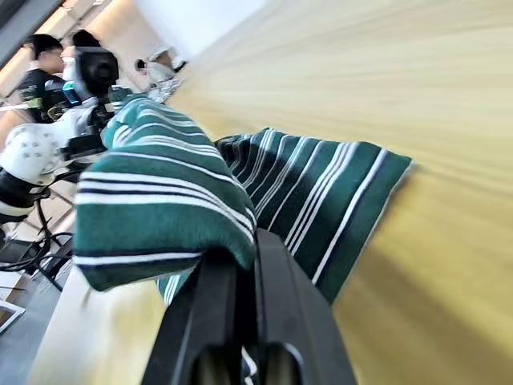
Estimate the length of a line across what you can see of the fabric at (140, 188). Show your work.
Real span ≈ 5.6 cm
Endpoints: (75, 199), (231, 175)
Apparent span = sqrt((231 - 75)^2 + (199 - 175)^2) = 158 px
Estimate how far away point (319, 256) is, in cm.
12.9
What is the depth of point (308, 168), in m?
0.167
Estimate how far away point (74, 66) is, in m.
0.242
